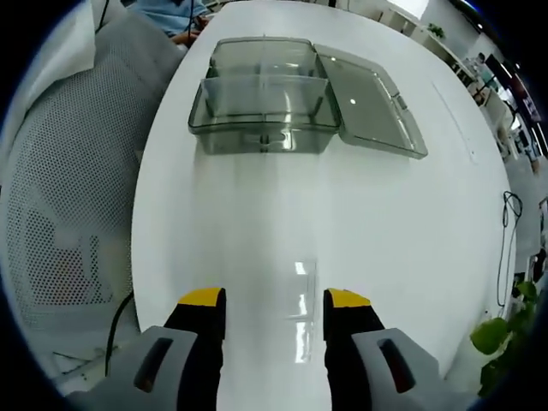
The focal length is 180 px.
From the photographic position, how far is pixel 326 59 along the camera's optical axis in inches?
6.42

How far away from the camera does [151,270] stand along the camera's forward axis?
0.13m

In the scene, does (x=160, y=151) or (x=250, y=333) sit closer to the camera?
(x=250, y=333)

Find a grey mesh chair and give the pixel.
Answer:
(78, 171)

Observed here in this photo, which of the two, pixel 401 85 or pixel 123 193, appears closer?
pixel 123 193

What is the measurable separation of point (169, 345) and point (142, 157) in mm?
184

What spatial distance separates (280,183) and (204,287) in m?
0.11

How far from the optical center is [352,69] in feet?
0.54

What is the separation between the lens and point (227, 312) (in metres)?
0.13

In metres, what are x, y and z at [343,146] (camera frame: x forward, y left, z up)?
(0.166, -0.070, 0.064)

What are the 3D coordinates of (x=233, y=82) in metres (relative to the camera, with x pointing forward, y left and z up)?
(0.123, 0.035, 0.108)

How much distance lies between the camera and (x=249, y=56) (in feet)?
0.57

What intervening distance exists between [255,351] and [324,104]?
23.2 cm

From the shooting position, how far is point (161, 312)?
0.405ft

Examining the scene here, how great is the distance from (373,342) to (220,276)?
120mm

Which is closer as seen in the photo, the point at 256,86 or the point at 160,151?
the point at 256,86

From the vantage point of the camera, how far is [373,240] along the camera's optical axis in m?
0.15

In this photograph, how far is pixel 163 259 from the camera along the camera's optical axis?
5.31 inches
